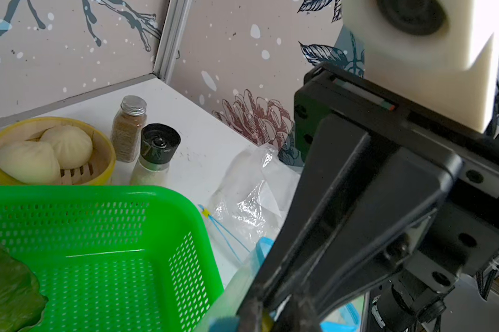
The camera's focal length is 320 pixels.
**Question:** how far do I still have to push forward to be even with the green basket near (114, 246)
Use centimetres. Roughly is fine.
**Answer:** 28 centimetres

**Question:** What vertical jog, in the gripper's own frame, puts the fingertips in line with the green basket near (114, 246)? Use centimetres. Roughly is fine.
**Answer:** down 26 centimetres

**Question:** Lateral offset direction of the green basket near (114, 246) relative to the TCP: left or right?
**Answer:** left

